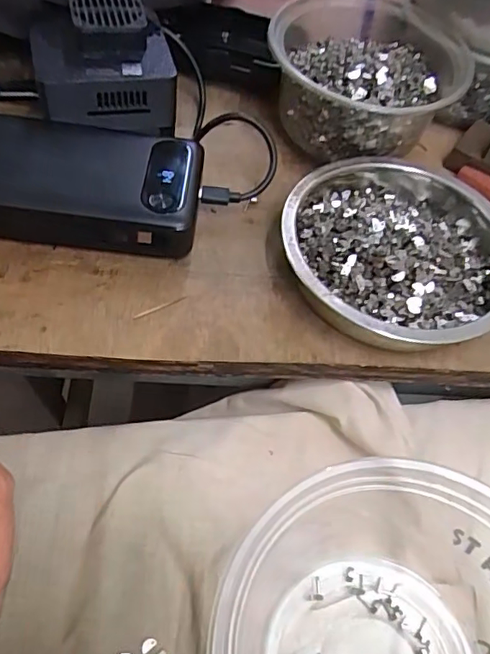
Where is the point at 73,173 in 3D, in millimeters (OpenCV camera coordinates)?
(-89, -79, 287)

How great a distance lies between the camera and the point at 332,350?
0.274m

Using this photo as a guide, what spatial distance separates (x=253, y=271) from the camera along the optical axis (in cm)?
29.5

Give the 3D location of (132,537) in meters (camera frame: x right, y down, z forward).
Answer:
(-0.049, 0.092, 0.236)

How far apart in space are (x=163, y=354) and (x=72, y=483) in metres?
0.073

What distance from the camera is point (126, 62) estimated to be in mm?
316

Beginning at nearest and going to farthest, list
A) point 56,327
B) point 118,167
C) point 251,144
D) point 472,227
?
point 56,327, point 118,167, point 472,227, point 251,144

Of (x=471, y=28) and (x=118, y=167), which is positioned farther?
(x=471, y=28)

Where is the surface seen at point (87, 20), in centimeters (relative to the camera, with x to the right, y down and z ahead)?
(-8.9, -17.2, 31.5)

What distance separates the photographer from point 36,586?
0.221 meters

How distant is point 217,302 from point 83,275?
0.231 feet

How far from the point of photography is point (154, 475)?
0.833 feet

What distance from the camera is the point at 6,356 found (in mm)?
258

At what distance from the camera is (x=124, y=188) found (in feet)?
0.929

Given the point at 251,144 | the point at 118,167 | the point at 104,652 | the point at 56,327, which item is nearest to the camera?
the point at 104,652

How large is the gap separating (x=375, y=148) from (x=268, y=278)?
102 millimetres

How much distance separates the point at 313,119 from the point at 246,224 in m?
0.071

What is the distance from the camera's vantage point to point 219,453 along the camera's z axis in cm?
26.4

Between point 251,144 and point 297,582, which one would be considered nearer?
point 297,582

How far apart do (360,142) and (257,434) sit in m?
0.174

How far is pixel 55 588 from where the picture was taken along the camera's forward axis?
0.729ft

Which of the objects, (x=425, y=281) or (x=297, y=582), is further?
(x=425, y=281)
